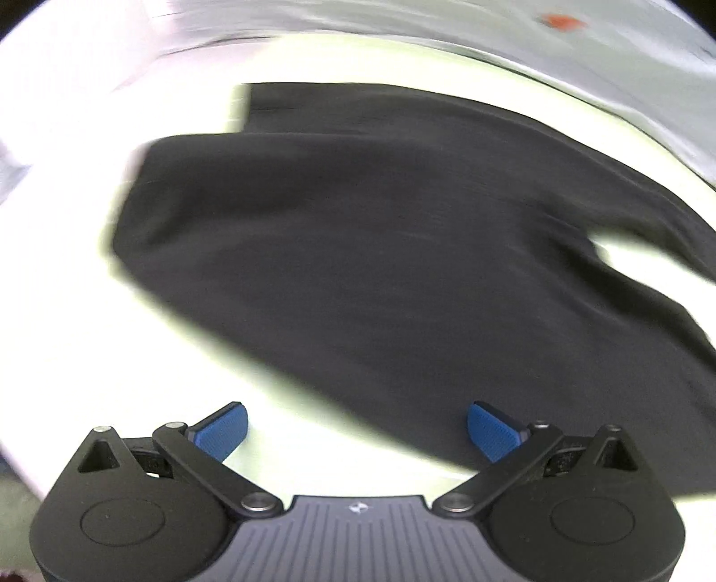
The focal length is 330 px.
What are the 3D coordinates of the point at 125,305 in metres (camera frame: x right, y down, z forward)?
(-0.138, -0.007, 0.173)

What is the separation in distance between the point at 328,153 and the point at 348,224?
4.7cm

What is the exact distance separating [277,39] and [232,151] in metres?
0.357

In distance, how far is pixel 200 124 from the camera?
0.256m

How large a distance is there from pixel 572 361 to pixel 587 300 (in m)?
0.045

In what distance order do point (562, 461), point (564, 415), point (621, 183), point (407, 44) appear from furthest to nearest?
1. point (407, 44)
2. point (621, 183)
3. point (564, 415)
4. point (562, 461)

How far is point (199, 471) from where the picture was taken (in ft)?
0.225

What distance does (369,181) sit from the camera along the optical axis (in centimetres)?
19.0

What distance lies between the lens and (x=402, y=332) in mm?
162

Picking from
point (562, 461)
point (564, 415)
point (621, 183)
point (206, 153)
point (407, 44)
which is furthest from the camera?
point (407, 44)

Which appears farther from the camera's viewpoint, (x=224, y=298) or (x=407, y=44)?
(x=407, y=44)

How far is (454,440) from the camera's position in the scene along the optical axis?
0.141 metres

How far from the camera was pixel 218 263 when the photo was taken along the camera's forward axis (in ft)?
0.586

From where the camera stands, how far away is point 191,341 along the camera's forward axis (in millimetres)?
163

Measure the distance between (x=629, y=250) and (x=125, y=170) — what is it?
427 millimetres

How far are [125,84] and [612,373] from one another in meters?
0.681

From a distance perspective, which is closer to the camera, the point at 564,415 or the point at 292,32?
the point at 564,415

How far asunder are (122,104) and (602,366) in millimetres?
572

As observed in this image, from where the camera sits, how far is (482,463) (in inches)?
5.32

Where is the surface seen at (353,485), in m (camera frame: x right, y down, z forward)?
(0.000, 0.074, 0.136)

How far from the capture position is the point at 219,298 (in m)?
0.170

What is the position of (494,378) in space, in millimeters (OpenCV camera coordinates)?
(69, 30, 153)

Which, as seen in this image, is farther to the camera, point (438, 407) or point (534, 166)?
point (534, 166)
